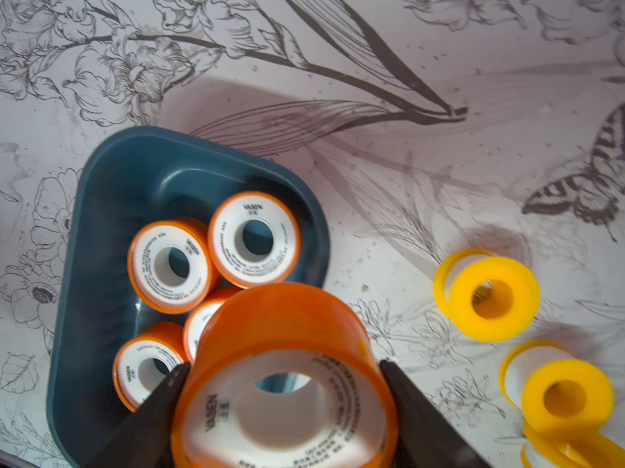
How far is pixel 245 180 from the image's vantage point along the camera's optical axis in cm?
21.0

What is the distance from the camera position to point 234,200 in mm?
165

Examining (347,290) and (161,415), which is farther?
(347,290)

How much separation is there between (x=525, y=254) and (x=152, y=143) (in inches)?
10.95

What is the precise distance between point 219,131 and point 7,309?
27.8 centimetres

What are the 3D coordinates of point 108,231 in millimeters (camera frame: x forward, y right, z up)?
(166, -140, 2)

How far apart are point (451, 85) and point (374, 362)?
7.98 inches

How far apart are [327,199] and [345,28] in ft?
0.39

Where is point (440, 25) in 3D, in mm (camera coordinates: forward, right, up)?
(196, 90, 139)

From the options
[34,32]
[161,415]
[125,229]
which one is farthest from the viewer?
[34,32]

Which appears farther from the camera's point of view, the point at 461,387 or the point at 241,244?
the point at 461,387

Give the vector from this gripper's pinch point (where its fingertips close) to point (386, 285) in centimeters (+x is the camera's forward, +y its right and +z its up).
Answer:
(12.7, 6.8, 1.0)

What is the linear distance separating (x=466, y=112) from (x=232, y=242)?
0.19 meters

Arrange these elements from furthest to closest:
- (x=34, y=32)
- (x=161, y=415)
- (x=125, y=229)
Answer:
1. (x=34, y=32)
2. (x=125, y=229)
3. (x=161, y=415)

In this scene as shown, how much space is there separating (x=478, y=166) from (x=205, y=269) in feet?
0.69

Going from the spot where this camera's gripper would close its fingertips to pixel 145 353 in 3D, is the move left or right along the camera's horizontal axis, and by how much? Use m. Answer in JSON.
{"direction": "left", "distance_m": 0.119}

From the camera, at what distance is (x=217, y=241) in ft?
0.55

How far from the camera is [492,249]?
0.22 meters

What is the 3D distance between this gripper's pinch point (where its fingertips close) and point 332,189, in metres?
0.14

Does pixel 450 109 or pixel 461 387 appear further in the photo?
pixel 461 387

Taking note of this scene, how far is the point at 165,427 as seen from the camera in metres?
0.06

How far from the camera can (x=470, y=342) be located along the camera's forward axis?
0.749 ft

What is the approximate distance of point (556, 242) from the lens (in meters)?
0.22

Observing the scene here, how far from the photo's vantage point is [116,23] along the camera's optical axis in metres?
0.20

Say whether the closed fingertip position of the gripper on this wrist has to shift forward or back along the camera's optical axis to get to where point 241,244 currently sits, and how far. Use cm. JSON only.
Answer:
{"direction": "forward", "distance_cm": 8.5}

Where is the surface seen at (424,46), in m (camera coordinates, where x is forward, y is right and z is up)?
(0.198, 0.080, 0.127)

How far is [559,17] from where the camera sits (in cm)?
19.5
